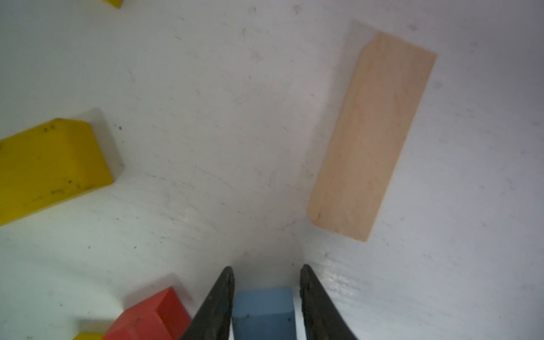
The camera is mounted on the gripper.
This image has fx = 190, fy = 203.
Prompt: Suppose someone rolled the red block seen at (157, 319) directly at the blue block seen at (263, 309). Would it head toward the left or right of the photo? Return JSON.
Response: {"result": "right"}

Prompt: To slide the red block seen at (157, 319) away from the blue block seen at (263, 309), which way do I push it, right or left, from the camera's view? Return JSON.
Response: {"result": "left"}

